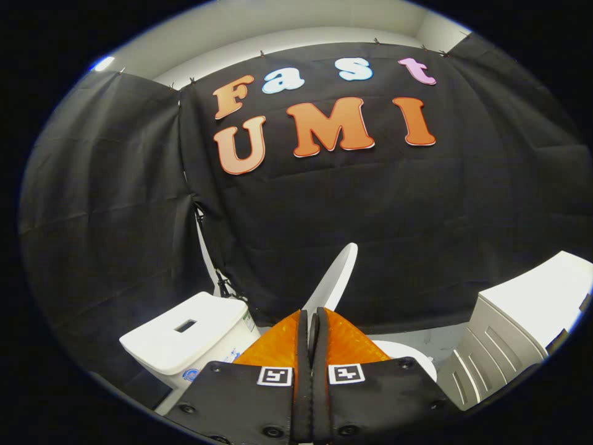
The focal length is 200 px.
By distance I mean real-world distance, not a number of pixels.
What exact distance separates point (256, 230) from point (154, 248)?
60.0cm

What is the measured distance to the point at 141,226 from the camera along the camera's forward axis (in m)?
0.81

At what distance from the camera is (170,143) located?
1066mm

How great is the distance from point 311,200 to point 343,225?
21.4 centimetres

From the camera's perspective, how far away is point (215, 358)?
12.10 inches

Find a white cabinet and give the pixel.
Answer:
(527, 314)

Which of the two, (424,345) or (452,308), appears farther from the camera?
(452,308)

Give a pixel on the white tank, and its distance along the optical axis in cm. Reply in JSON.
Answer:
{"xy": [187, 334], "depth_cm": 32.2}

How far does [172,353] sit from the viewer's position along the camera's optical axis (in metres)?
0.24

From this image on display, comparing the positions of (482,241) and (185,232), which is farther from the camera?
(185,232)

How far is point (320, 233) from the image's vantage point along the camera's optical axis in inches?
40.79

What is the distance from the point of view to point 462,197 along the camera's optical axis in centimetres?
76.2

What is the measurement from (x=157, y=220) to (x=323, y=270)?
979 mm

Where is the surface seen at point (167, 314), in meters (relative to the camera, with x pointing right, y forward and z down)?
(-0.356, 0.409, 0.274)

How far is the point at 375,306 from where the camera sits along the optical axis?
1038 millimetres

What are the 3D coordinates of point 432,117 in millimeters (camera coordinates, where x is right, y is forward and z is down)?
(671, 718, -626)

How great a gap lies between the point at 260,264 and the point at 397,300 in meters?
0.87

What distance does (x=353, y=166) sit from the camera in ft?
2.97

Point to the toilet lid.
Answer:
(336, 275)

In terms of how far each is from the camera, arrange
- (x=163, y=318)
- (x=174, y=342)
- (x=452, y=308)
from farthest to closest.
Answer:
(x=452, y=308) → (x=163, y=318) → (x=174, y=342)
